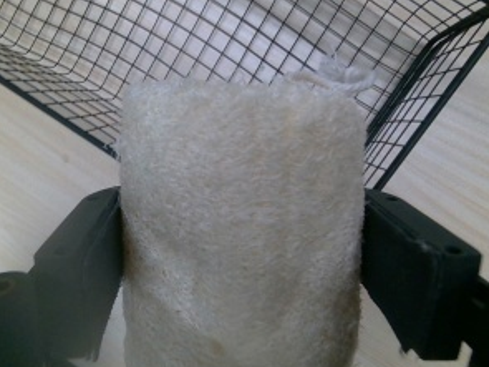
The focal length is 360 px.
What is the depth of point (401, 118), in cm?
22.4
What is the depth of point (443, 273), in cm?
6.5
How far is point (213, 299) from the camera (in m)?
0.077
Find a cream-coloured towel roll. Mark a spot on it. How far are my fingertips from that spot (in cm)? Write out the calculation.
Where the fingertips would meet: at (233, 210), depth ~ 11.2 cm
Cream-coloured towel roll: at (242, 153), depth ~ 7.1 cm
Ahead = object depth - fingertip depth = 7.1 - 11.2 = -4.1 cm
Right of the fingertips ~ -0.1 cm
Down from the fingertips ~ -1.3 cm
Total distance = sqrt(ahead**2 + right**2 + down**2) = sqrt((-4.1)**2 + (-0.1)**2 + (-1.3)**2) = 4.3 cm
